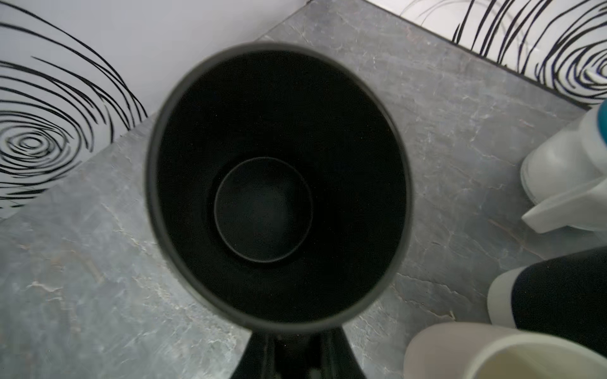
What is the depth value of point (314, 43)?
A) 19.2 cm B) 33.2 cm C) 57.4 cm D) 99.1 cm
B
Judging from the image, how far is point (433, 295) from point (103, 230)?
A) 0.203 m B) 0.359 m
B
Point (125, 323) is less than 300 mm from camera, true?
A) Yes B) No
A
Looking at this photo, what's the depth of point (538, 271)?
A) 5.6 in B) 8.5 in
A
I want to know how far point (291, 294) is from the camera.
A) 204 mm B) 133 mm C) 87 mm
C
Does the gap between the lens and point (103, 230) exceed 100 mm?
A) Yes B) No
A
